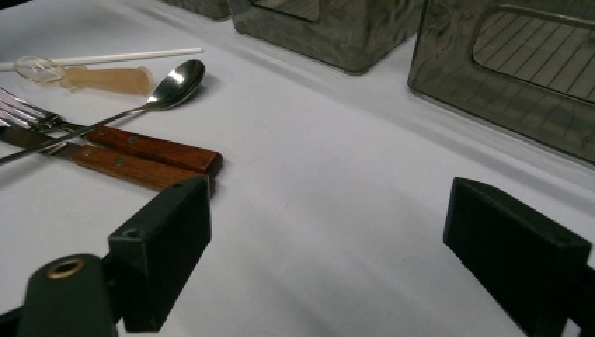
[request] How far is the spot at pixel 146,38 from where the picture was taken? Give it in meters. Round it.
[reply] 0.31
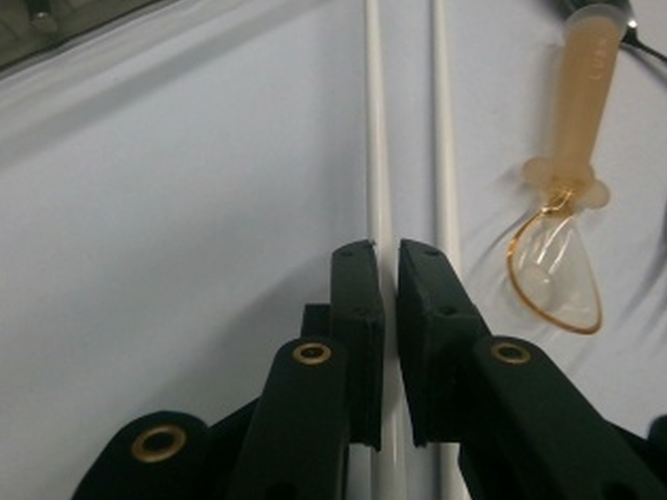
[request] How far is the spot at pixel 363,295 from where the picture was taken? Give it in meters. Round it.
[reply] 0.08
